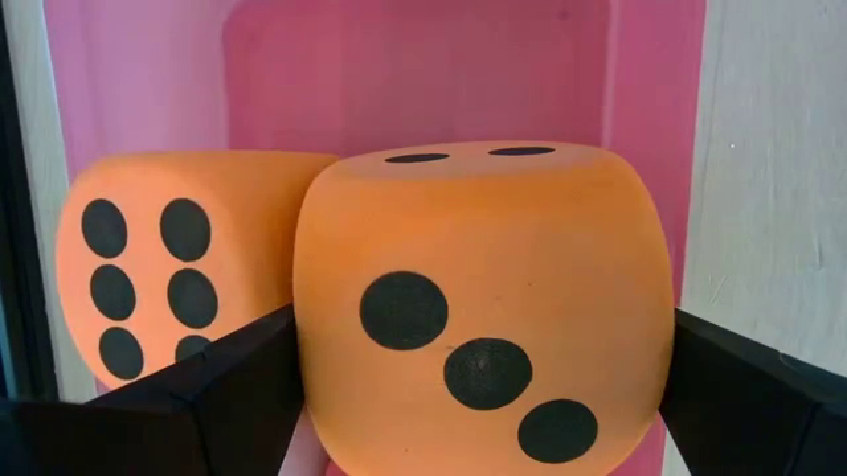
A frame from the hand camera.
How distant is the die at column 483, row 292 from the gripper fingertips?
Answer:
1.3 in
